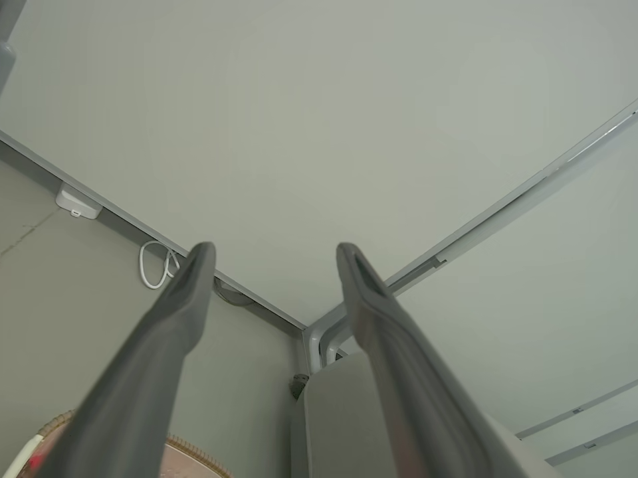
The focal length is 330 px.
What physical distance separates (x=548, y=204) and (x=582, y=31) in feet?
1.218

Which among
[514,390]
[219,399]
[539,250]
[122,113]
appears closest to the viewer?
[122,113]

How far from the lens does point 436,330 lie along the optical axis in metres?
1.047

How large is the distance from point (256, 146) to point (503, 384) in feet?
4.071

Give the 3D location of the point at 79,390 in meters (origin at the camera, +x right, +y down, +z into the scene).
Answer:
(-0.384, 0.245, 0.485)

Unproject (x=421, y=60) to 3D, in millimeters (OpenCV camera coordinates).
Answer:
(188, -330, 603)

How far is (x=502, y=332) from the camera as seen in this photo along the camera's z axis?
1.080 m

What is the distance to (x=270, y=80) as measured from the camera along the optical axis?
588 mm

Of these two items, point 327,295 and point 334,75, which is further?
point 327,295

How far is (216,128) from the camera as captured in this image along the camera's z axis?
62.4 centimetres

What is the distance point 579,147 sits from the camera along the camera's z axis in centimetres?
73.7

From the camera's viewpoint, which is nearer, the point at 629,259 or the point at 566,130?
the point at 566,130

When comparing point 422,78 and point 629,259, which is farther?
point 629,259

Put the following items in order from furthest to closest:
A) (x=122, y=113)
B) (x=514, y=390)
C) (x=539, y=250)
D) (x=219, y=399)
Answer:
(x=514, y=390)
(x=539, y=250)
(x=219, y=399)
(x=122, y=113)

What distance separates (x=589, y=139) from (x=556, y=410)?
1207mm

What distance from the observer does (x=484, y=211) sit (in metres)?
0.811

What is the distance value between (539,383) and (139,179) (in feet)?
4.941

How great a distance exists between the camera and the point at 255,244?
793 millimetres

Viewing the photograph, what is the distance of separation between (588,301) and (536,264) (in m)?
0.273

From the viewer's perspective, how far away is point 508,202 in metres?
0.806

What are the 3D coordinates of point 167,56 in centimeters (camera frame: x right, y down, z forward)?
(-26.9, -32.8, 54.3)

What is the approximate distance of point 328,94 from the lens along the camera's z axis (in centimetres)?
61.7

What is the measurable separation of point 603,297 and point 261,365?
1028mm
